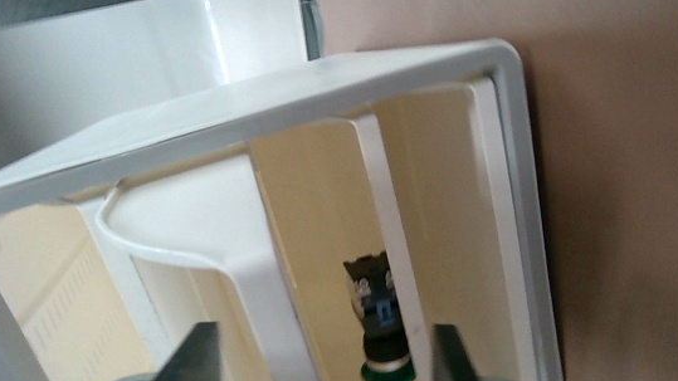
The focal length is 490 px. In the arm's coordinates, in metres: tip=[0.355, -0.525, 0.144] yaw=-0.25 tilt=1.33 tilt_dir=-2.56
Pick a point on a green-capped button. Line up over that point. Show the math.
Green-capped button: at (384, 342)
Where the gripper would land: (674, 225)
Gap right in the picture ≈ -0.040 m
Gap up in the picture ≈ -0.127 m
Picture right, in the arm's axes = (cos(yaw), sin(yaw)) = (cos(-0.25), sin(-0.25)) = (0.969, -0.247)
Picture up, in the arm's axes = (-sin(yaw), cos(yaw)) = (0.247, 0.969)
Move = gap right × picture right + gap up × picture up = -0.040 × (0.969, -0.247) + (-0.127) × (0.247, 0.969) = (-0.070, -0.113) m
Goal = tip + move = (0.355, -0.525) + (-0.070, -0.113) = (0.285, -0.638) m
Length of the move = √((-0.070)² + (-0.113)²) = 0.133 m
Lined up before the move (within 0.02 m)? 0.133 ≥ 0.02, so no
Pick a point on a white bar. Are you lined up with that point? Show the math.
White bar: at (277, 296)
Where the gripper would land: (674, 225)
Gap right in the picture ≈ -0.027 m
Gap up in the picture ≈ 0.002 m
Picture right, in the arm's axes = (cos(yaw), sin(yaw)) = (cos(-0.25), sin(-0.25)) = (0.969, -0.247)
Picture up, in the arm's axes = (-sin(yaw), cos(yaw)) = (0.247, 0.969)
Move = gap right × picture right + gap up × picture up = -0.027 × (0.969, -0.247) + 0.002 × (0.247, 0.969) = (-0.026, 0.009) m
Goal = tip + move = (0.355, -0.525) + (-0.026, 0.009) = (0.329, -0.516) m
Length of the move = √((-0.026)² + 0.009²) = 0.028 m
Lined up (within 0.02 m)? 0.028 ≥ 0.02, so no
